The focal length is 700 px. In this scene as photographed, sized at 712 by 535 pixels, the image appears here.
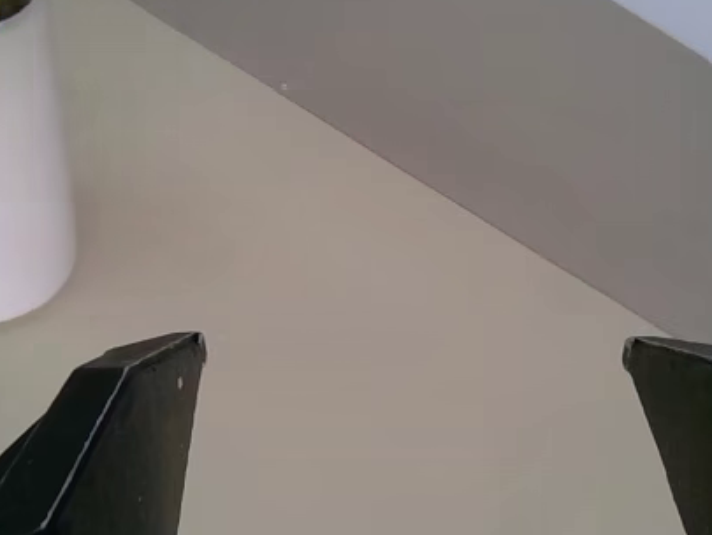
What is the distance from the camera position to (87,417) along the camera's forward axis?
0.068 metres

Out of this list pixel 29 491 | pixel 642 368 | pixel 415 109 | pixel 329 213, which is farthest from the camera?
pixel 415 109

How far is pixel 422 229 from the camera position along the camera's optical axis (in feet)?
1.412

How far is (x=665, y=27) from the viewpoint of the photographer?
72.3 cm

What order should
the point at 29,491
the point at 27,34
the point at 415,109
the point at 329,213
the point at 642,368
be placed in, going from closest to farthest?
the point at 29,491
the point at 642,368
the point at 27,34
the point at 329,213
the point at 415,109

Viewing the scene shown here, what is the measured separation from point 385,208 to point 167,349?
345 mm

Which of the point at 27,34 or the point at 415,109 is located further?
the point at 415,109

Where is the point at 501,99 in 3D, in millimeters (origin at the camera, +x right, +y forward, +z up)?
(116, 553, 133)

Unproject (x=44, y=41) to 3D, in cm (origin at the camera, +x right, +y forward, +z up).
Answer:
(-9.6, 21.5, 7.0)

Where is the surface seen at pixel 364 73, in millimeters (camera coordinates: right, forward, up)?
(7, 504, 140)

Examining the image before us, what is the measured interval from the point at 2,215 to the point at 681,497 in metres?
0.228

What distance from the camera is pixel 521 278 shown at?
43.8 centimetres

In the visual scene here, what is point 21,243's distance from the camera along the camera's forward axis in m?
0.254

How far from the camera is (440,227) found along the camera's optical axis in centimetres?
43.8

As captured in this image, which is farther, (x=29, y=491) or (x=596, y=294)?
(x=596, y=294)

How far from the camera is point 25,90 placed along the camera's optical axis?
215 millimetres

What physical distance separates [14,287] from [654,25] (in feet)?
2.289

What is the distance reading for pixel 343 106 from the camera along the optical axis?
1.552 ft

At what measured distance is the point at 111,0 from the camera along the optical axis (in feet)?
1.457

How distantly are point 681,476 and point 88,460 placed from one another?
0.071m

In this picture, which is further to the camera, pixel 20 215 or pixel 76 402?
pixel 20 215

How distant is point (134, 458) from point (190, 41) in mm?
420
